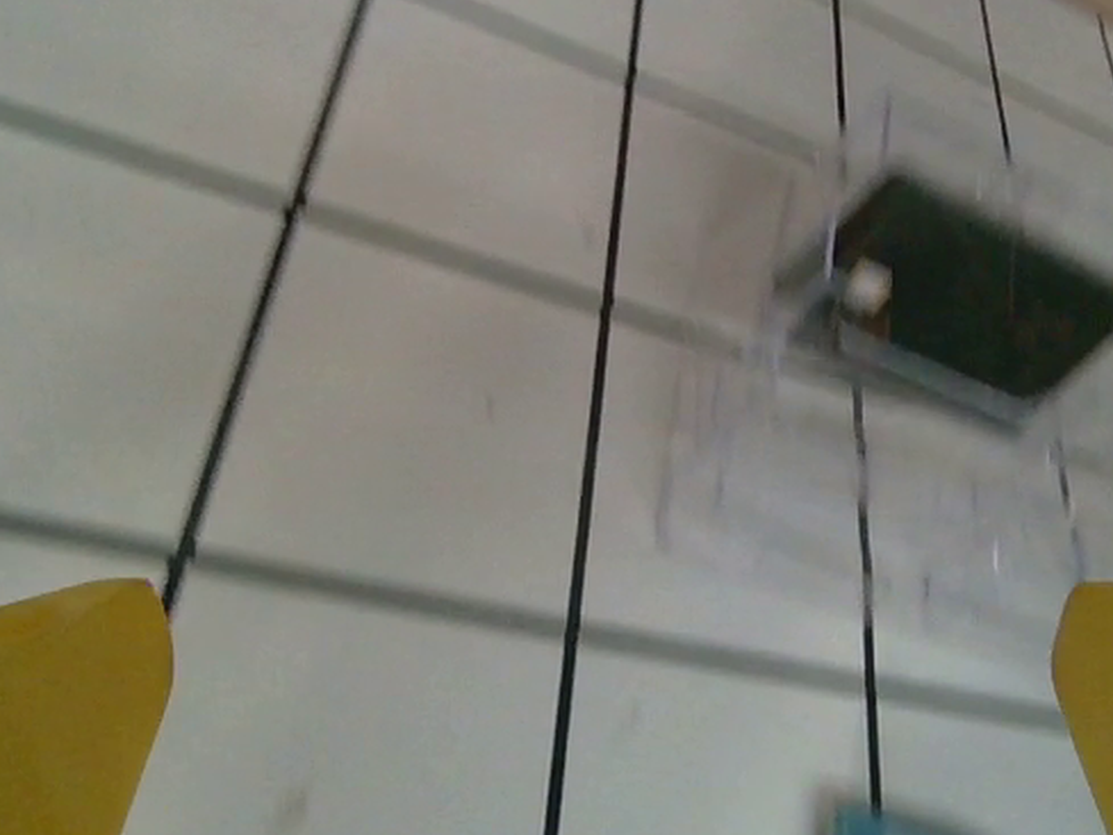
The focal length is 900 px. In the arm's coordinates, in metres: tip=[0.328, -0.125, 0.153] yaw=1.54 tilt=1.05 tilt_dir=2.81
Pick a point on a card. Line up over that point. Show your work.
Card: pixel (982, 303)
Going straight down, the gripper lands at: (326, 727)
Gap right in the image ≈ 0.148 m
Gap up in the image ≈ 0.107 m
Image right, in the arm's axes = (cos(yaw), sin(yaw)) = (cos(1.54), sin(1.54)) = (0.031, 1.000)
Image up, in the arm's axes = (-sin(yaw), cos(yaw)) = (-1.000, 0.031)
Move = gap right * image right + gap up * image up = 0.148 * (0.031, 1.000) + 0.107 * (-1.000, 0.031) = (-0.102, 0.151) m
Goal = tip + move = (0.328, -0.125) + (-0.102, 0.151) = (0.226, 0.026) m
Distance to move = sqrt((-0.102)^2 + 0.151^2) = 0.182 m
Lined up to begin with (within 0.02 m)? 0.182 >= 0.02, so no
